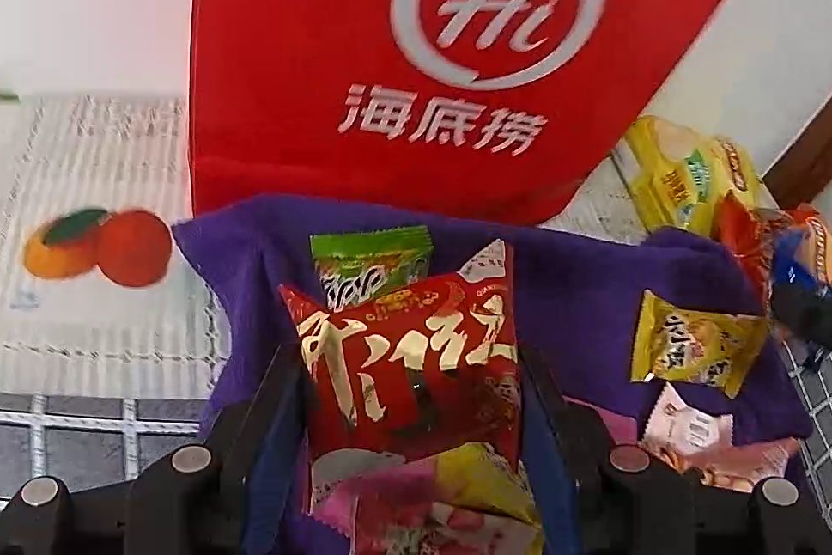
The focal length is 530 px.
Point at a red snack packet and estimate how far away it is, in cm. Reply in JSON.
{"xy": [415, 373], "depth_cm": 10.4}
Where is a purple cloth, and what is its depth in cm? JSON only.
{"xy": [577, 292], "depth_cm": 30.9}
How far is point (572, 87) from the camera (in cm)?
22.9
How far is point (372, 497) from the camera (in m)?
0.166
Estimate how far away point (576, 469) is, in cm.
7.2
